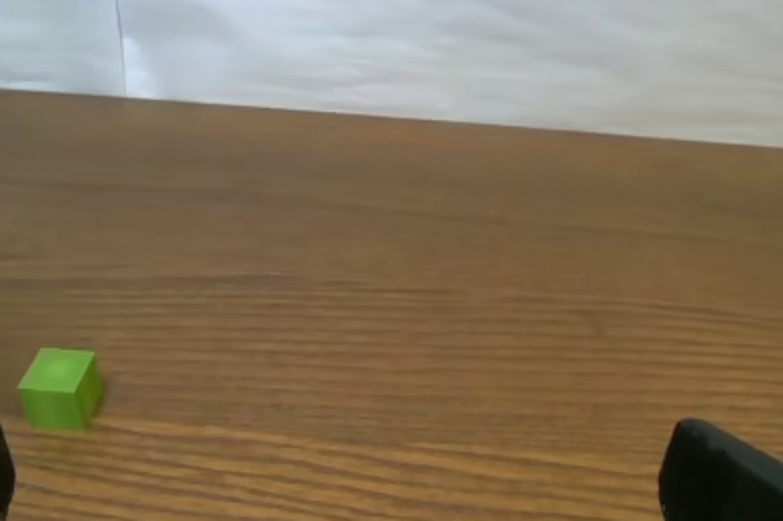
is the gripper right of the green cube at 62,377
Yes.
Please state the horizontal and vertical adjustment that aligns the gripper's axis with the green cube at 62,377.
It's 0.128 metres left and 0.124 metres down.
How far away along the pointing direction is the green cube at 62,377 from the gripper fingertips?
The green cube at 62,377: 0.166 metres.
